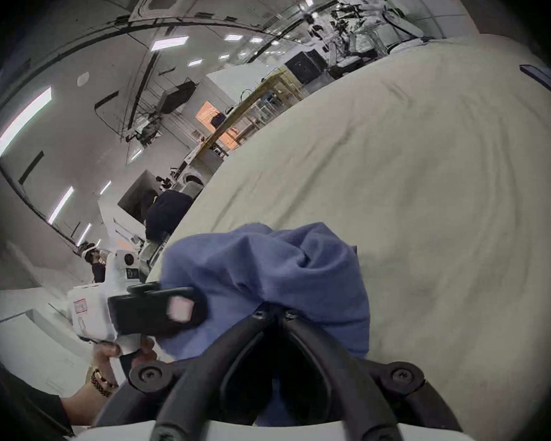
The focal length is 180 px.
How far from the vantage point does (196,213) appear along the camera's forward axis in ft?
2.503

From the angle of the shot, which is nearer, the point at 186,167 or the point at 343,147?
the point at 343,147

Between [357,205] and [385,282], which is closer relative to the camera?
[385,282]

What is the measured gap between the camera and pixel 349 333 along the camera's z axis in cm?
7.8

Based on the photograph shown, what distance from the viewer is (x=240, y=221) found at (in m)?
0.312

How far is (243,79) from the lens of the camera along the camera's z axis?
20.551 ft

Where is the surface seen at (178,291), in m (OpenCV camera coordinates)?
(-0.085, 0.061, 0.133)

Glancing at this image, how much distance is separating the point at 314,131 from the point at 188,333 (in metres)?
0.413

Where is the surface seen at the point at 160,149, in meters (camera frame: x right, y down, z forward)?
(-4.943, -3.091, 6.318)

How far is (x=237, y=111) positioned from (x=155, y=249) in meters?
1.677

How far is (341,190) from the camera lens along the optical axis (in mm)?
180

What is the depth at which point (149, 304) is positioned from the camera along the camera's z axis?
11.8 centimetres

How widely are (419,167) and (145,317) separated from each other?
0.910 ft

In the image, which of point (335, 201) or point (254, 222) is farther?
point (254, 222)

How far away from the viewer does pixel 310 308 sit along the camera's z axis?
0.273ft

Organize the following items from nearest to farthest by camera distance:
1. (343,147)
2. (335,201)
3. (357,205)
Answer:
(357,205)
(335,201)
(343,147)

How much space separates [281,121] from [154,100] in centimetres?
833.8

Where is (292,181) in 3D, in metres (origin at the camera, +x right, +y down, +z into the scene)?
(0.025, -0.060, 0.271)

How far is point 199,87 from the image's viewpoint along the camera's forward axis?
5480mm

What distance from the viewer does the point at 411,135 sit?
5.88 inches

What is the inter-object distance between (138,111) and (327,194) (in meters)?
8.576

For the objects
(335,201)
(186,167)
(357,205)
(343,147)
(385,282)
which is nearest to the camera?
(385,282)

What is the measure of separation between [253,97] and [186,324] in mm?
1980
